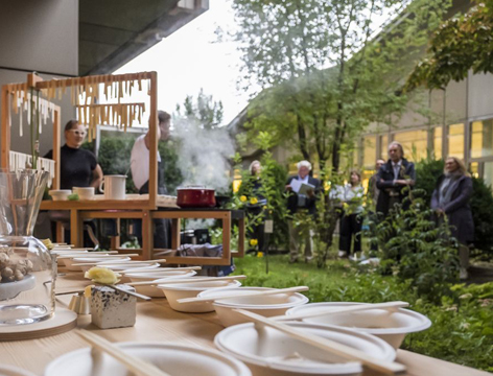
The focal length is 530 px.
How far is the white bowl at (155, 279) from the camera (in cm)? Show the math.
Endpoints: (125, 276), (196, 273)
Real size ≈ 14.2 cm
Apparent size = sqrt((196 - 125)^2 + (276 - 273)^2) = 71 px
Depth = focal length * real size / apparent size = 530 * 14.2 / 71 = 106.0 cm
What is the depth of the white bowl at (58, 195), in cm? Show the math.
Endpoints: (48, 193), (71, 193)
Real size ≈ 14.8 cm
Apparent size = 71 - 48 = 23 px
Depth = focal length * real size / apparent size = 530 * 14.8 / 23 = 341.0 cm
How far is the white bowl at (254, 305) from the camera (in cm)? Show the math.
Endpoints: (216, 316), (307, 297)
Real size ≈ 14.6 cm
Apparent size = sqrt((307 - 216)^2 + (316 - 297)^2) = 93 px
Depth = focal length * real size / apparent size = 530 * 14.6 / 93 = 83.2 cm
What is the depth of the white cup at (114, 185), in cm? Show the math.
Endpoints: (114, 174), (114, 199)
Real size ≈ 15.4 cm
Apparent size = 199 - 174 = 25 px
Depth = focal length * real size / apparent size = 530 * 15.4 / 25 = 326.5 cm
